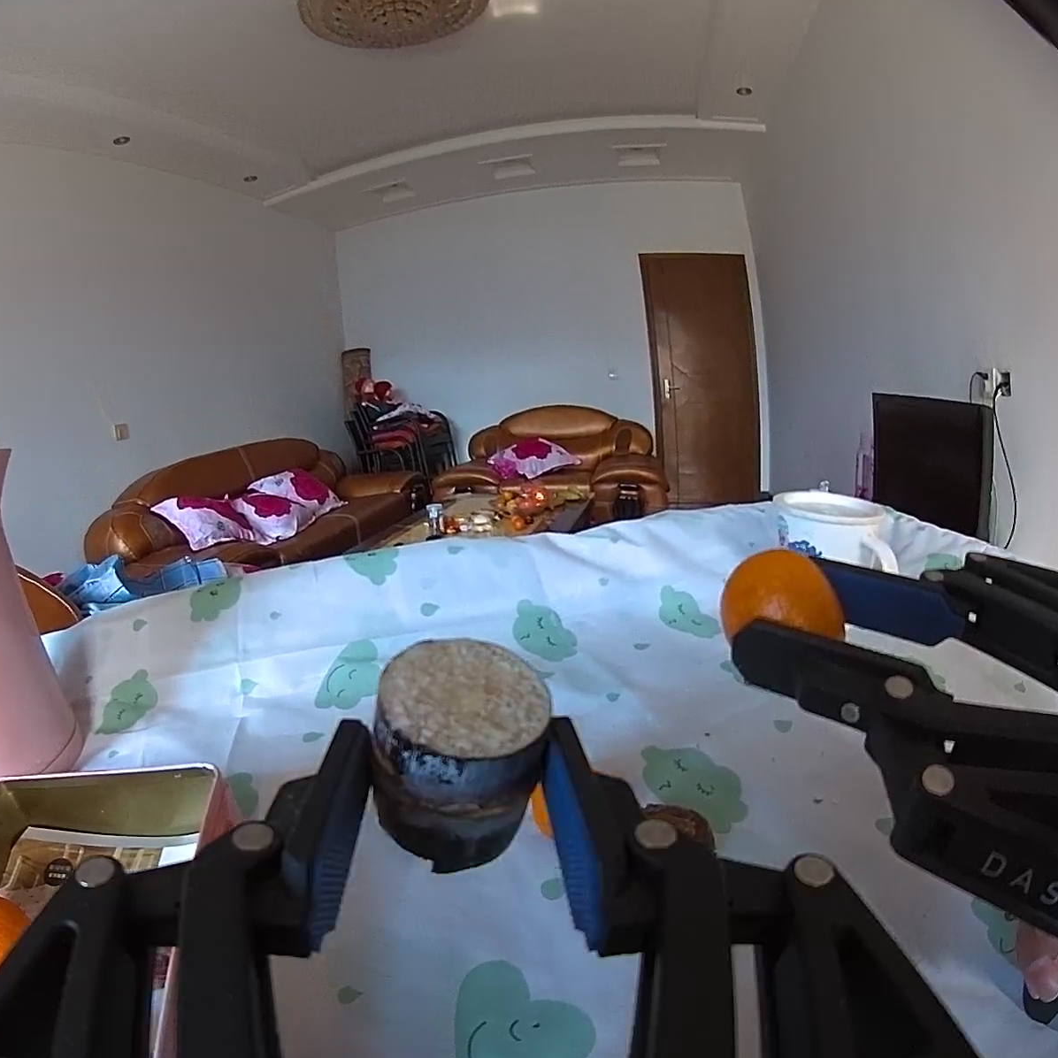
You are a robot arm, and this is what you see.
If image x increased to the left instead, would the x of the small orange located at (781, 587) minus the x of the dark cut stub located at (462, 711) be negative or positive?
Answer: Negative
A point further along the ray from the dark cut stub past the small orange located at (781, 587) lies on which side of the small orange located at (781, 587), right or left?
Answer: Right
